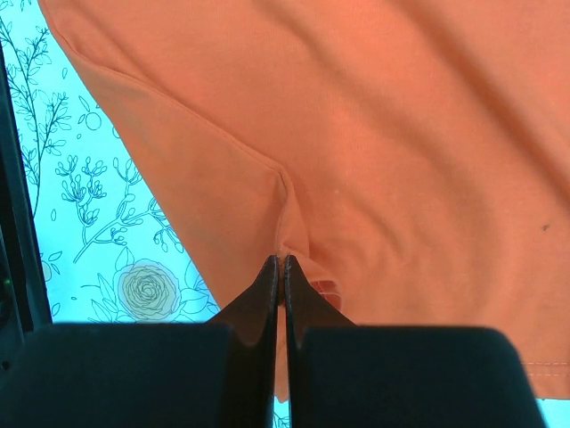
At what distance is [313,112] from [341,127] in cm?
1.5

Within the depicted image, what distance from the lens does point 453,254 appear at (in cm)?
17.2

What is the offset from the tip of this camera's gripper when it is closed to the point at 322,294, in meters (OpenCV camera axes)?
(0.020, 0.019, 0.025)

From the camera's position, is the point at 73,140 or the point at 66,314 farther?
the point at 66,314

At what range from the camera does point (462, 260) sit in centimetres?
17.2

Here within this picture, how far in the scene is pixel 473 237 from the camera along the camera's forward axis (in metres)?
0.17

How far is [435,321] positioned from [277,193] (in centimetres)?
10.5

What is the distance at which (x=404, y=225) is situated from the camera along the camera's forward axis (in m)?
0.17

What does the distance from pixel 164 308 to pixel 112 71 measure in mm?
127

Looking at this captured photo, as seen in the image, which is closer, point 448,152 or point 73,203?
point 448,152

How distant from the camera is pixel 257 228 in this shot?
7.01 inches

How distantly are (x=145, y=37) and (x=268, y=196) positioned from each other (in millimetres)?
99

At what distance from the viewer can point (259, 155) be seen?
0.568 ft

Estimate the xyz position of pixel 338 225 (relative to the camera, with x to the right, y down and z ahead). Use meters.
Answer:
(0.027, 0.004, 0.175)

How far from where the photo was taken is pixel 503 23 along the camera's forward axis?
151 millimetres

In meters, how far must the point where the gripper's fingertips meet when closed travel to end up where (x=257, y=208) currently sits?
0.04

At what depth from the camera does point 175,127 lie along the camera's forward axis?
6.82 inches

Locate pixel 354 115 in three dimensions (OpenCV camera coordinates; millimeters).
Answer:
(33, -48, 165)

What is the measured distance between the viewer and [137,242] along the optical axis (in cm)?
19.3

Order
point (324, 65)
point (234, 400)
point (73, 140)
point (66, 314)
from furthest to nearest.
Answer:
point (66, 314), point (73, 140), point (324, 65), point (234, 400)

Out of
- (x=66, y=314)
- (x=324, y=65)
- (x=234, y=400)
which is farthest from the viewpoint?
(x=66, y=314)

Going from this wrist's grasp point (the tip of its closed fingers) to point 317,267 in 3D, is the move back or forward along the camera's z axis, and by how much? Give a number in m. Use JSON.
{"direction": "forward", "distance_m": 0.028}

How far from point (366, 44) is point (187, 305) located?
6.39 inches

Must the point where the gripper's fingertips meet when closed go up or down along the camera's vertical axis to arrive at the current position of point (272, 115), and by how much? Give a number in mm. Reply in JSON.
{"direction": "up", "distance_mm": 69}

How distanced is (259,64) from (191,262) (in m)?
0.11

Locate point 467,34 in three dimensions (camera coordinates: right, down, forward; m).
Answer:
(0.080, -0.081, 0.153)

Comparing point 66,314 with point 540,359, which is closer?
point 540,359
